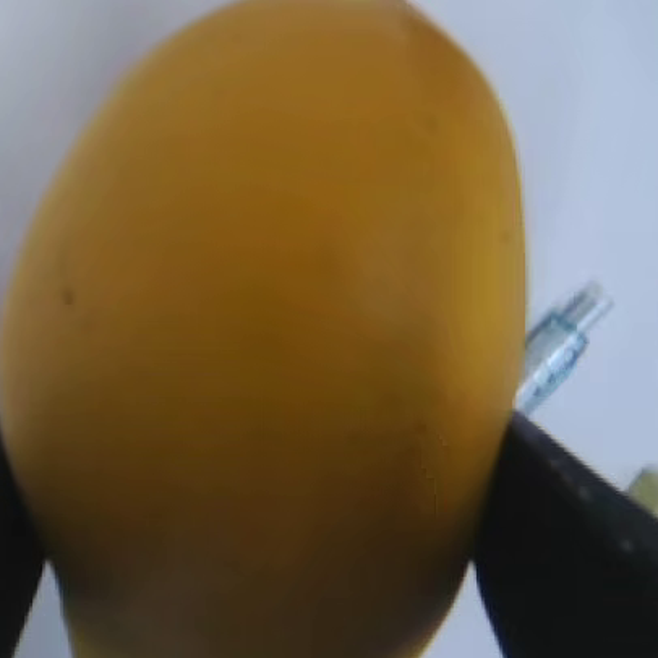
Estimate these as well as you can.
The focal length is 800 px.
- Seen from the camera, in which direction would pushing the smooth yellow-orange mango sideways first bring it nearer to the bottle near [555, 344]: right or left?
- right
- Which of the smooth yellow-orange mango or the bottle near [555, 344] could the wrist camera touch with a shorter straight move?
- the smooth yellow-orange mango
- Would the bottle near [555, 344] lead if the bottle near [555, 344] and the smooth yellow-orange mango got reeled in toward the camera together?
- no
- If the wrist rolled 180 degrees so the camera is upside down, would the bottle near [555, 344] show up to the right or left of the smooth yellow-orange mango?
- left
